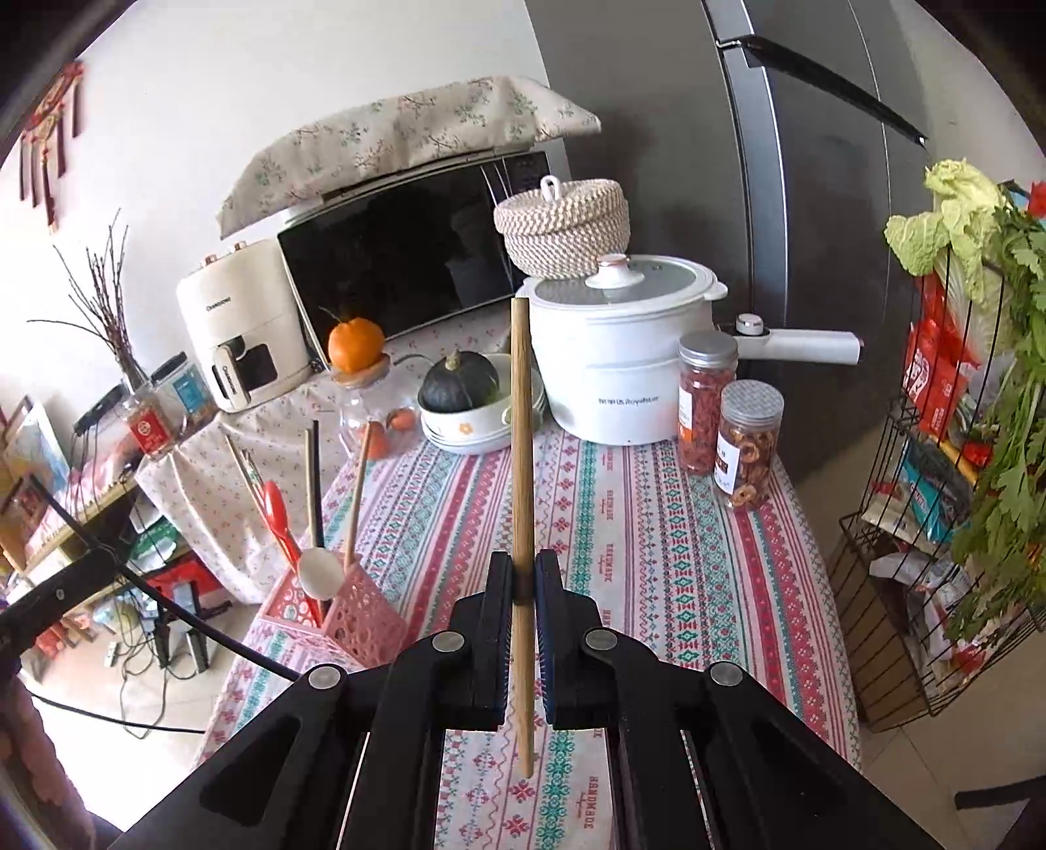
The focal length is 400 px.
Tell me how wide the squash at (463, 382) is. No need to be exact.
Answer:
0.10 metres
I'm trying to figure out if the fridge or the wooden chopstick at (524, 456) is closer to the camera. Which?
Answer:
the wooden chopstick
Judging from the image, how far is the squash at (463, 382) from the fridge at (750, 178)? No need to be exact.
Answer:
0.48 metres
